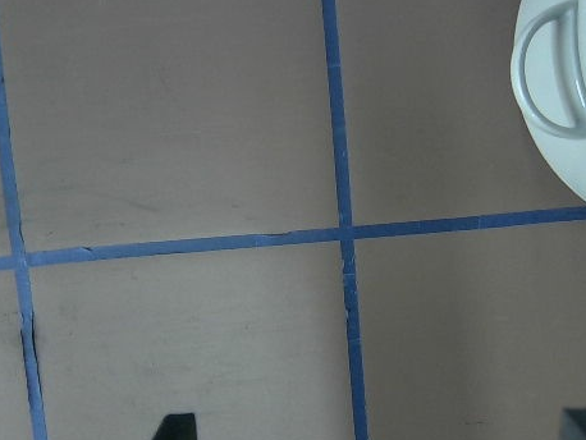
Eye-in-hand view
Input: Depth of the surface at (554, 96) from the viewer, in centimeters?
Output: It's 31.9 centimeters away.
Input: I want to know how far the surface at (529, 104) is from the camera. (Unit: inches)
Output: Estimated at 11.9 inches.
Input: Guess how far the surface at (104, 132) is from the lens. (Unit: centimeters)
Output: I'd say 43.2 centimeters.
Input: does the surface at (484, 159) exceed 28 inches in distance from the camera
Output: no
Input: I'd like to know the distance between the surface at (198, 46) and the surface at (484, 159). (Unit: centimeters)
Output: It's about 22.0 centimeters.
